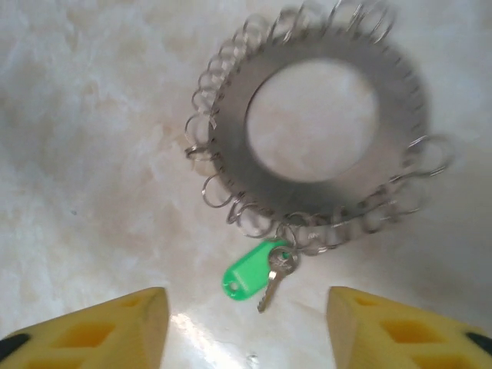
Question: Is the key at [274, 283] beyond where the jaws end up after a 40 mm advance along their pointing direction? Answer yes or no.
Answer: Yes.

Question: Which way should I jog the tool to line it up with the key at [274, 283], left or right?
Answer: Right, judging by the image.

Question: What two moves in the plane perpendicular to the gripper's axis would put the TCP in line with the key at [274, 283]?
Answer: Shift 17 mm right and 61 mm down.

